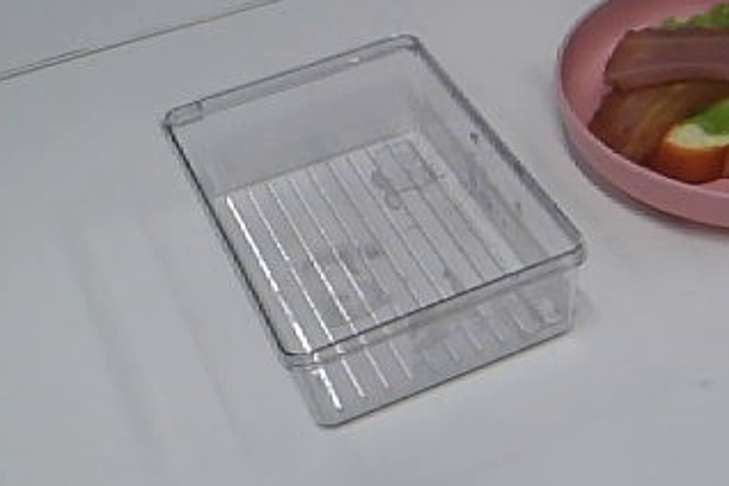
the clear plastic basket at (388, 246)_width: 14 cm
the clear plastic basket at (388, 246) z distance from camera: 54 cm
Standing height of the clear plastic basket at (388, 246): 4 cm
